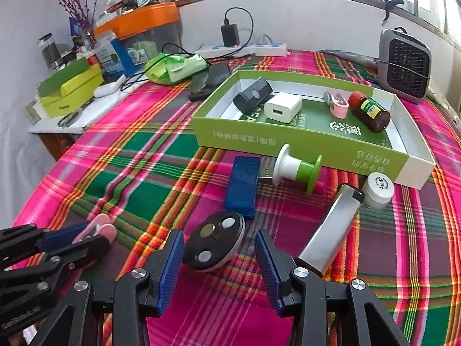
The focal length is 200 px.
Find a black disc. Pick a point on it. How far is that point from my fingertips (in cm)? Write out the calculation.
Where the fingertips would meet: at (219, 239), depth ≈ 12.9 cm
Black disc: at (215, 245), depth ≈ 11.1 cm
Forward = object depth - fingertip depth = 11.1 - 12.9 = -1.8 cm
Right of the fingertips ≈ -0.2 cm
Down from the fingertips ≈ -0.1 cm
Distance = √(forward² + right² + down²) = √((-1.8)² + (-0.2)² + (-0.1)²) = 1.8 cm
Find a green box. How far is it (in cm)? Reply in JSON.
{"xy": [284, 135], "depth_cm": 15.1}
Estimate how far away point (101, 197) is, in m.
0.183
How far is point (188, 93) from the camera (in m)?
0.312
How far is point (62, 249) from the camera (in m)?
0.103
